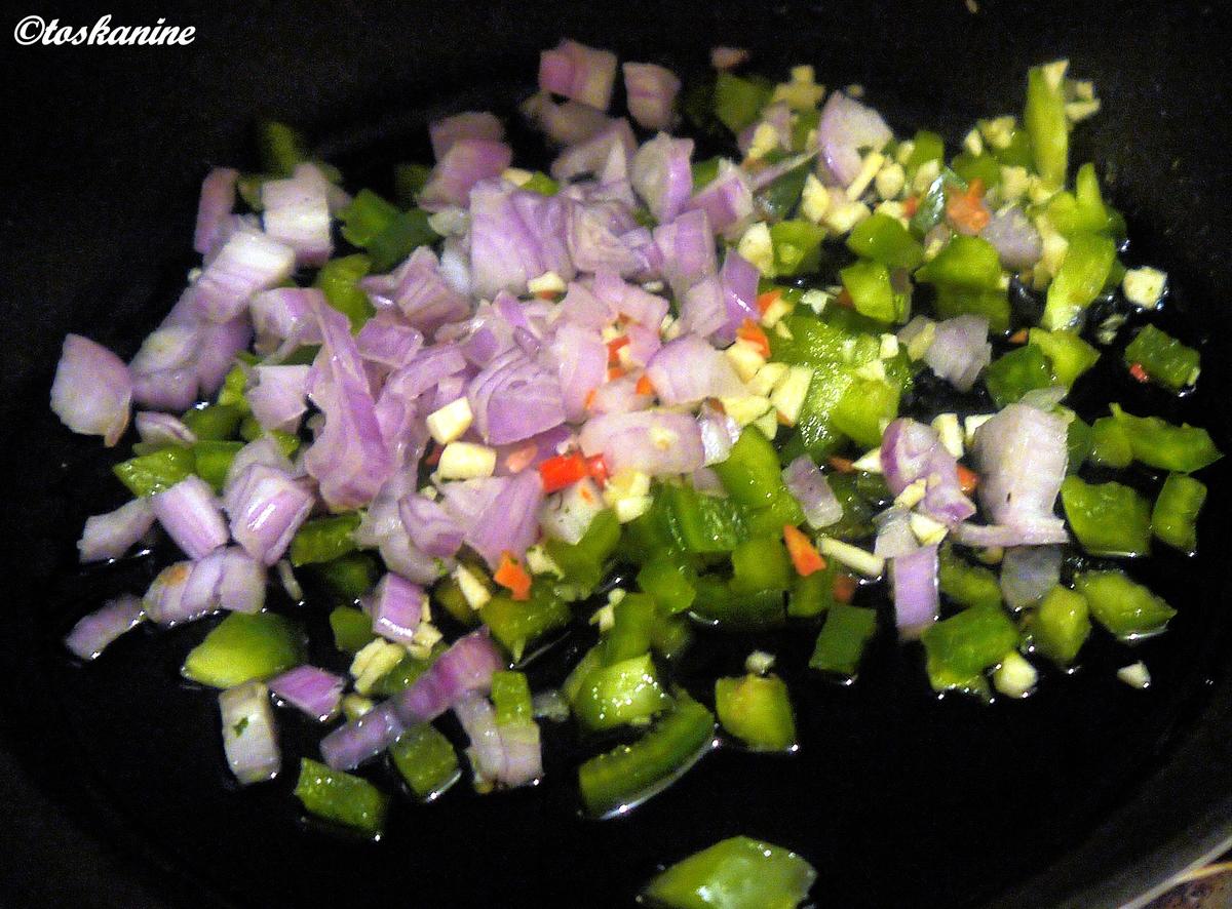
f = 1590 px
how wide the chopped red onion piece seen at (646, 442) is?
0.9 centimetres
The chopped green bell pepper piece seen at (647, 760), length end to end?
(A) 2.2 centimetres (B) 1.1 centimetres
(A) 2.2 centimetres
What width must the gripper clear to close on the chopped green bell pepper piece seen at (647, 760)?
0.7 centimetres
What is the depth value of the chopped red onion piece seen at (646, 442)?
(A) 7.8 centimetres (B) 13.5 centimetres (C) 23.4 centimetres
(C) 23.4 centimetres
